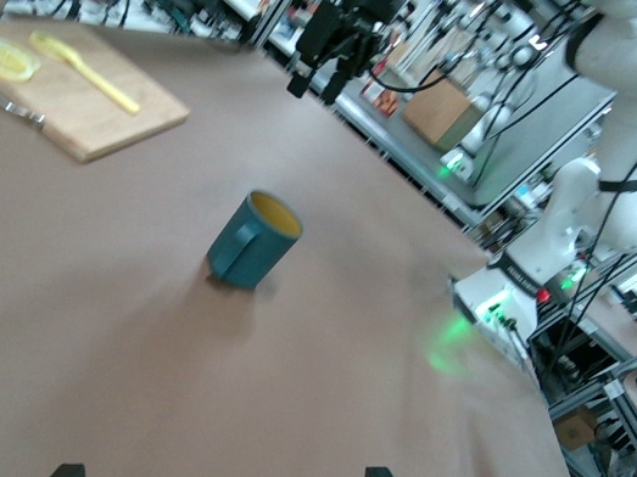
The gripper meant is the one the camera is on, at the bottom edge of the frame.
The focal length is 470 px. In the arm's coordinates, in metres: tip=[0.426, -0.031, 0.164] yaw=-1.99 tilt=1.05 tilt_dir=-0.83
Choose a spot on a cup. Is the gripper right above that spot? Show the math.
Cup: at (252, 237)
Spot straight below the gripper: below the picture
Error right in the picture ~ 0.089 m
Error up in the picture ~ 0.350 m
Picture right, in the arm's axes = (cos(yaw), sin(yaw)) = (cos(-1.99), sin(-1.99)) = (-0.407, -0.913)
Picture up, in the arm's axes = (-sin(yaw), cos(yaw)) = (0.913, -0.407)
Move = error right * picture right + error up * picture up = 0.089 * (-0.407, -0.913) + 0.350 * (0.913, -0.407) = (0.283, -0.224) m
Target = tip + move = (0.426, -0.031) + (0.283, -0.224) = (0.709, -0.255) m
Distance to move = sqrt(0.283**2 + (-0.224)**2) = 0.361 m
Lined up (within 0.02 m)? 0.361 >= 0.02, so no
